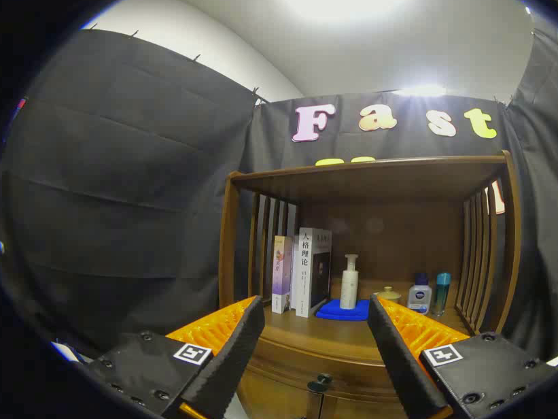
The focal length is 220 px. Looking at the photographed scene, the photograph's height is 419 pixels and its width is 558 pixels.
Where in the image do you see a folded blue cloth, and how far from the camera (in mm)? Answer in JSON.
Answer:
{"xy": [338, 313], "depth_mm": 477}

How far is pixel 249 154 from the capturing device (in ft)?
4.57

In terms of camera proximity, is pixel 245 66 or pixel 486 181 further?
pixel 245 66

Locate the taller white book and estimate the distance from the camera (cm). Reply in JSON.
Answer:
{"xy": [313, 271], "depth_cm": 52.2}

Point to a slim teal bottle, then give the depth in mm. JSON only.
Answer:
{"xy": [441, 292], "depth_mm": 403}

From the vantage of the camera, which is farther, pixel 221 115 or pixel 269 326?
pixel 221 115

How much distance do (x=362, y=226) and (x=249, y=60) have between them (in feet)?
7.33

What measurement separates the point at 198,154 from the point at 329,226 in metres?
0.83

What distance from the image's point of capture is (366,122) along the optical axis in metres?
1.19

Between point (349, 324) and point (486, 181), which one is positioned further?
point (349, 324)

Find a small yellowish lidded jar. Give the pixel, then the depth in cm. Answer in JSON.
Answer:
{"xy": [389, 294], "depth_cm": 48.9}

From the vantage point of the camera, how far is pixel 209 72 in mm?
1215

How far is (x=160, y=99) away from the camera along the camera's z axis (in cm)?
91.6

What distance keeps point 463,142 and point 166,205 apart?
5.362 feet

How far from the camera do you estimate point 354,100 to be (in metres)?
1.27

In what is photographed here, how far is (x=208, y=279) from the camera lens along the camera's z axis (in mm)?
1002

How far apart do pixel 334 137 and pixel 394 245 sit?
3.055 ft

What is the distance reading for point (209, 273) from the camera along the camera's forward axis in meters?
1.01

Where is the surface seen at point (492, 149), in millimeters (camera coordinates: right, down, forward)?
(1262, -443, 834)

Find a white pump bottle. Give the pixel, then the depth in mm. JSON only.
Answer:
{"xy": [349, 282], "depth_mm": 532}

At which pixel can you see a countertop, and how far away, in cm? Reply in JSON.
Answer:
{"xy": [317, 334], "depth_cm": 39.2}

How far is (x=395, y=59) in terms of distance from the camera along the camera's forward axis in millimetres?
1702

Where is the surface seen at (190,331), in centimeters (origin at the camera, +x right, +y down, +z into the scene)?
(-5.1, 7.1, 9.4)
